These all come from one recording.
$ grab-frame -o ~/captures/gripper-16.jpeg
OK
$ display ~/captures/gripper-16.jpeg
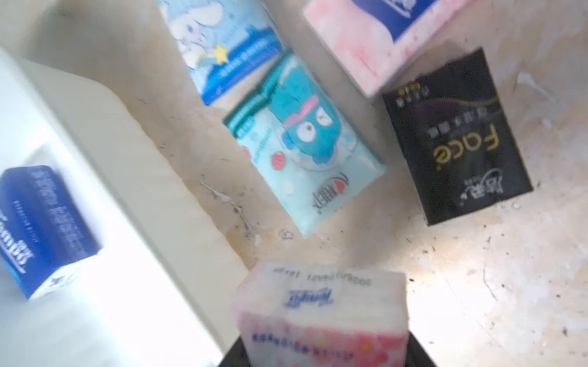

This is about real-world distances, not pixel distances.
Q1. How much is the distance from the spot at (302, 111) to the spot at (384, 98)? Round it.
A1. ~4 cm

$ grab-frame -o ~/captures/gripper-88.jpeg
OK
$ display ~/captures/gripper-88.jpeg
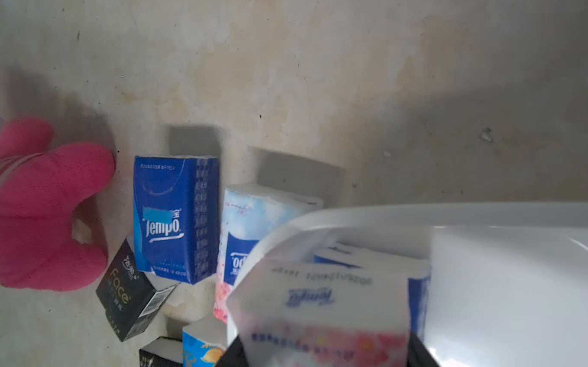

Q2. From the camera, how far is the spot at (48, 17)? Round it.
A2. 28 cm or so.

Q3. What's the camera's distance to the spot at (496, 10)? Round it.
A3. The camera is 12 cm from the spot at (496, 10).

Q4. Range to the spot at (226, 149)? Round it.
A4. Around 19 cm.

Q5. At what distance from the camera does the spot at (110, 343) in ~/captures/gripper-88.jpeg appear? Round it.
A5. Maybe 27 cm.

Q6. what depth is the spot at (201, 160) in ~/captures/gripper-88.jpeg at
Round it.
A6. Its depth is about 18 cm.

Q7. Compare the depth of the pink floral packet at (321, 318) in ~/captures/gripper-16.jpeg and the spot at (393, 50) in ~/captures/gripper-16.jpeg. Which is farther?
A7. The spot at (393, 50) in ~/captures/gripper-16.jpeg is deeper.

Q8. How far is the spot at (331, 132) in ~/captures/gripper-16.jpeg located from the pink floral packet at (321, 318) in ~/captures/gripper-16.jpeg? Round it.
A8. It's about 8 cm.

